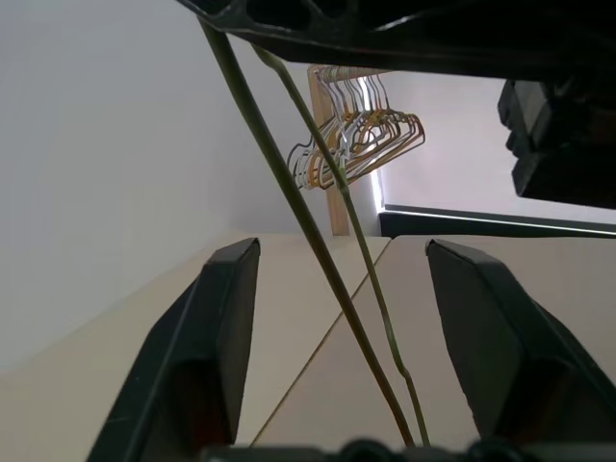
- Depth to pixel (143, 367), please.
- ~6.4 cm
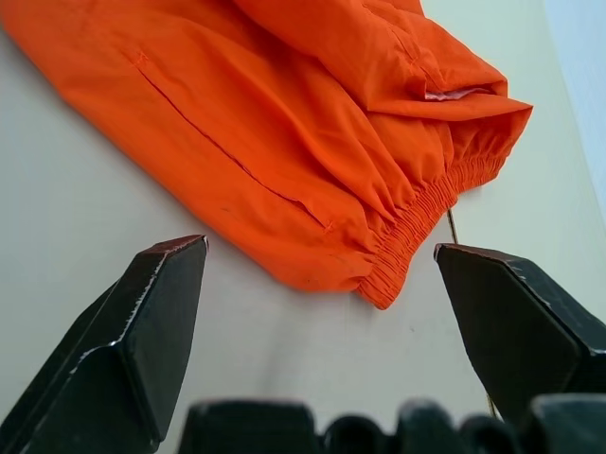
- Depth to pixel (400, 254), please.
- ~23.0 cm
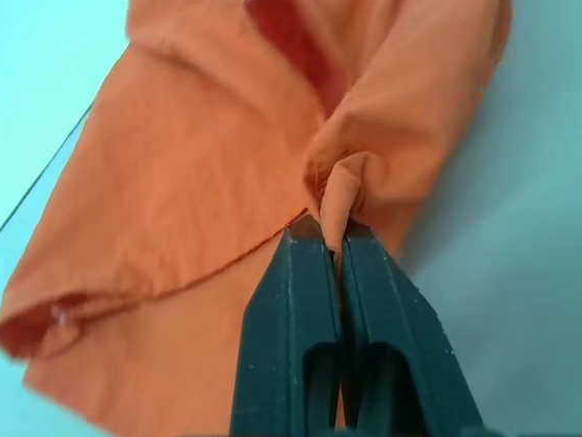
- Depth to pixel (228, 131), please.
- ~17.6 cm
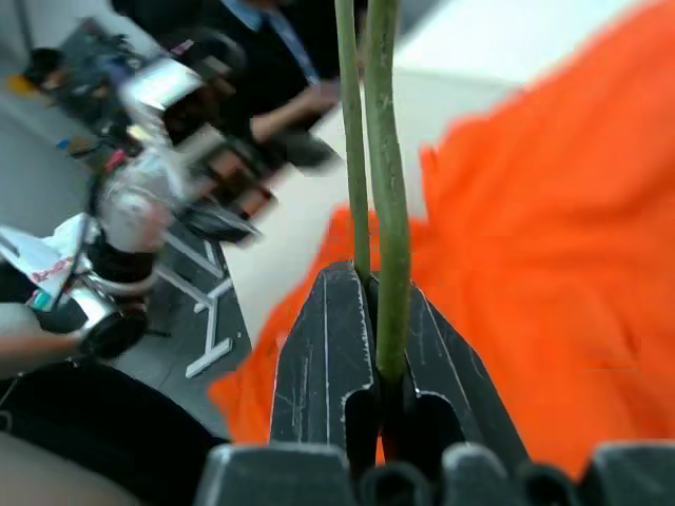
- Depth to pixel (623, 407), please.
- ~18.4 cm
